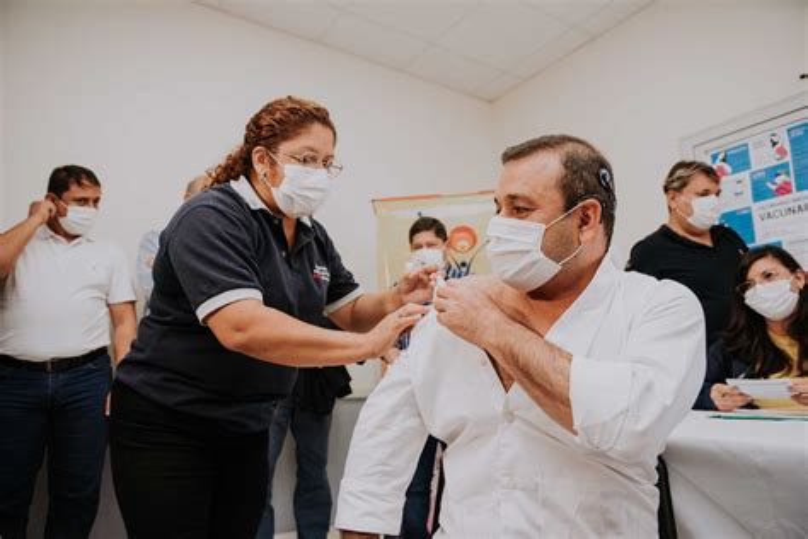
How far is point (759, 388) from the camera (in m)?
1.522
